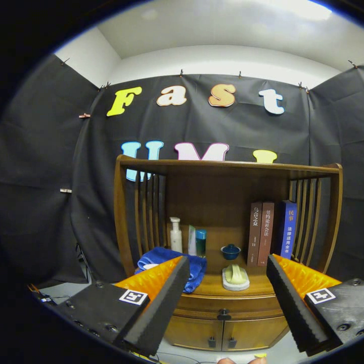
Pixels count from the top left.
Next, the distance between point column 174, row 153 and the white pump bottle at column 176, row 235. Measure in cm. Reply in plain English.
My estimate is 64.3 cm.
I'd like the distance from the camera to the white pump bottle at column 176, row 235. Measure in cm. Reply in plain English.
About 57.9 cm.
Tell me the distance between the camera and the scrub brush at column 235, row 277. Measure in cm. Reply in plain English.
Around 35.8 cm.
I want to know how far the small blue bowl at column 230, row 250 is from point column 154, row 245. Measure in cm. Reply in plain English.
Looks like 28.3 cm.
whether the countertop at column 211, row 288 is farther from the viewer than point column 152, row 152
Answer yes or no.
No.
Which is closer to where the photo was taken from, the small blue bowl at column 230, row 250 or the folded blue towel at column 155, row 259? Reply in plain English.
Going with the folded blue towel.
